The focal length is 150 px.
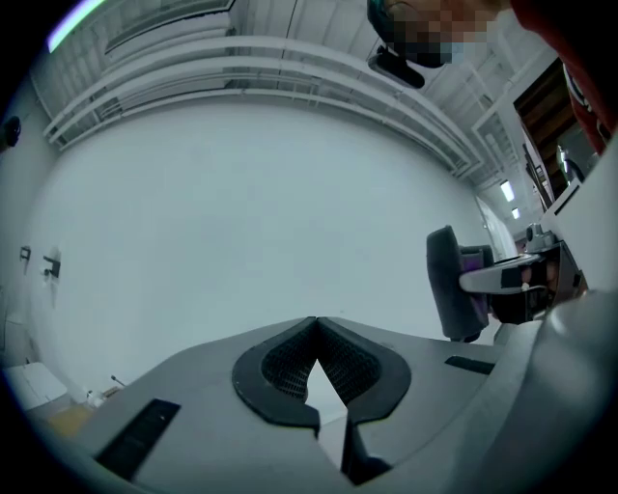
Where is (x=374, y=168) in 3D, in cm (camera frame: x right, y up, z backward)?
(42.6, 53.7, -88.8)

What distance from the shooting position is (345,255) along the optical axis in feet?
1.956

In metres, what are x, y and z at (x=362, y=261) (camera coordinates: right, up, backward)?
(0.217, -0.068, -0.606)

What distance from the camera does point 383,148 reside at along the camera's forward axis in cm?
105.9

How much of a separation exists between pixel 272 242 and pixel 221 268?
20.7cm

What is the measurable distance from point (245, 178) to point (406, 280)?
906 mm

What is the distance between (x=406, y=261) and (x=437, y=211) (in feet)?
2.343

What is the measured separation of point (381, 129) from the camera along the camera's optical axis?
122.8 cm

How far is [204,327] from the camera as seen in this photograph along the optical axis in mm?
374

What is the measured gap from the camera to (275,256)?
0.523 meters

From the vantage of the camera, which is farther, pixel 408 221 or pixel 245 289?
pixel 408 221

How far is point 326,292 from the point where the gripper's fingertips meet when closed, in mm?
432

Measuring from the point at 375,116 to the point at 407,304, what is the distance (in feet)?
5.022

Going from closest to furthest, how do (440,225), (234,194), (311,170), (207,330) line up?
(207,330) → (234,194) → (311,170) → (440,225)

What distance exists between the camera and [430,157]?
1.405 m

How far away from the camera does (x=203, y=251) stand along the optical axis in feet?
1.499

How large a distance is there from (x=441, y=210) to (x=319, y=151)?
1.118 m

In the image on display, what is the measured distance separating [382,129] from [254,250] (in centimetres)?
176.4

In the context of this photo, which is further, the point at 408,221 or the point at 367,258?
the point at 408,221

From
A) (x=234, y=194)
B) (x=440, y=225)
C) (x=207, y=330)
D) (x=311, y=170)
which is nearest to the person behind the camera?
(x=207, y=330)

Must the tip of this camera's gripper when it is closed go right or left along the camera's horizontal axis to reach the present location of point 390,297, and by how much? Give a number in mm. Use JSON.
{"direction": "right", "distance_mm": 340}

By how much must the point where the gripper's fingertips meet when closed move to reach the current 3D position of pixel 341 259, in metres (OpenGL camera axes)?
(0.111, 0.001, -0.475)

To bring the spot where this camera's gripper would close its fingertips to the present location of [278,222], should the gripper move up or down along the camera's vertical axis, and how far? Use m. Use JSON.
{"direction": "up", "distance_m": 0.149}

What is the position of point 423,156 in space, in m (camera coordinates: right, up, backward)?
(1.323, 1.067, -1.317)

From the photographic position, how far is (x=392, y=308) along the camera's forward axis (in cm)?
56.5

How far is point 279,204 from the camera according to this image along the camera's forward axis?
60.2 cm

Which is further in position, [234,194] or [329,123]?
[329,123]
